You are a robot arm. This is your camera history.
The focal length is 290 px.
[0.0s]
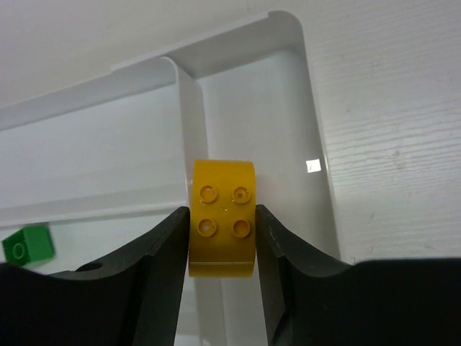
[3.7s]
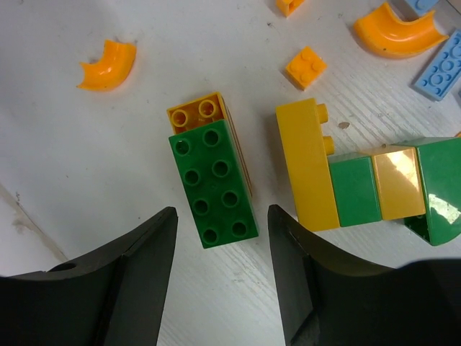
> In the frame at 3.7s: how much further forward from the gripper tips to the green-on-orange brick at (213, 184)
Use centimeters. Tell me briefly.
0.9 centimetres more.
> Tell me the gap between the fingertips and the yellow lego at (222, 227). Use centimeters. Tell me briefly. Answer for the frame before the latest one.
It measures 1.3 centimetres.
